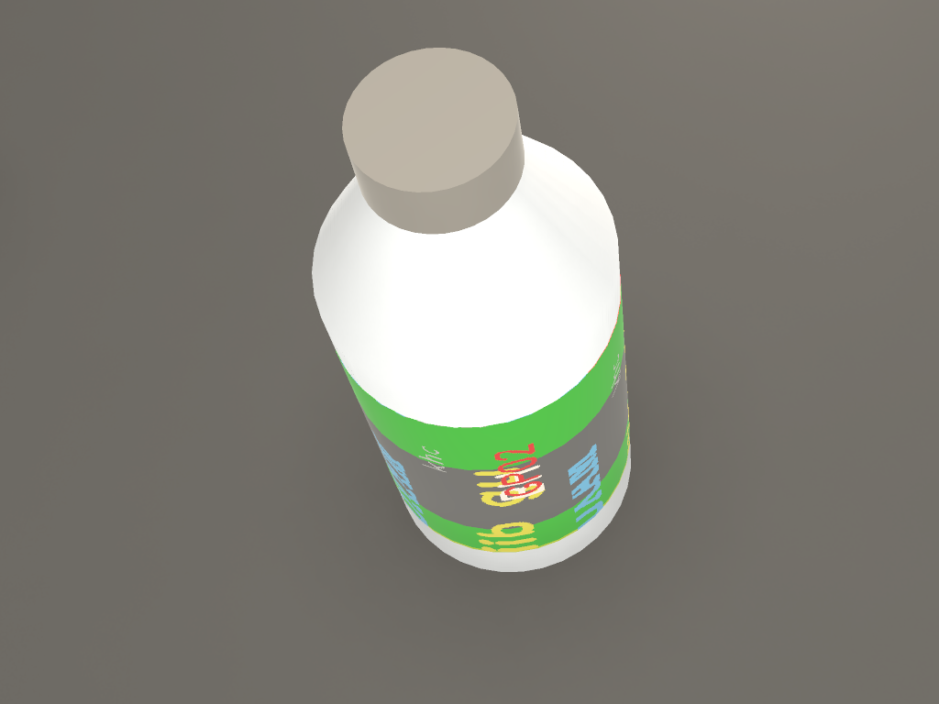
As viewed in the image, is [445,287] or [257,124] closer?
[445,287]

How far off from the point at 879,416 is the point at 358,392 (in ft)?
0.478

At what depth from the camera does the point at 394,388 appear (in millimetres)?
271

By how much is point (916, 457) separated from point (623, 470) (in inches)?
2.97

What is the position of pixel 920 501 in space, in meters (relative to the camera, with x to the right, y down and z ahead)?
(0.112, 0.037, 0.353)

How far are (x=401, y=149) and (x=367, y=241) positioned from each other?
0.025 meters

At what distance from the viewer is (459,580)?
0.358 metres

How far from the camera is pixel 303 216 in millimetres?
415

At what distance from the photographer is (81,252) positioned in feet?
1.375

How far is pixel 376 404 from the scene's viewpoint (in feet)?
0.944

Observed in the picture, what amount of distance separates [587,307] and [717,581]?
0.365 feet

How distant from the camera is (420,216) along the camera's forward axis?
241mm

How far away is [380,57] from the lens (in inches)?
17.27

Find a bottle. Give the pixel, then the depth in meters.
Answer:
(478, 314), 0.258 meters

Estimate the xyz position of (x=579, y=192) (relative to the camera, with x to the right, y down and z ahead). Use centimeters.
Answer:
(2.1, -3.0, 27.2)

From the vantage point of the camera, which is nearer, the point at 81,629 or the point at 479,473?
the point at 479,473

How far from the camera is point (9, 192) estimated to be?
432 millimetres

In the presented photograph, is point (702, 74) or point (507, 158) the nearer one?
point (507, 158)
